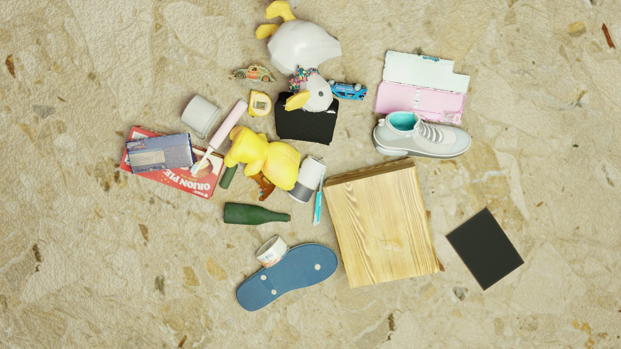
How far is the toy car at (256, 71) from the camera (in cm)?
110.2
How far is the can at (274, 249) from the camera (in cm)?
117.6
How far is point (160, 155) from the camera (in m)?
1.06
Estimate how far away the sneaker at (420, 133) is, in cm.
109.6
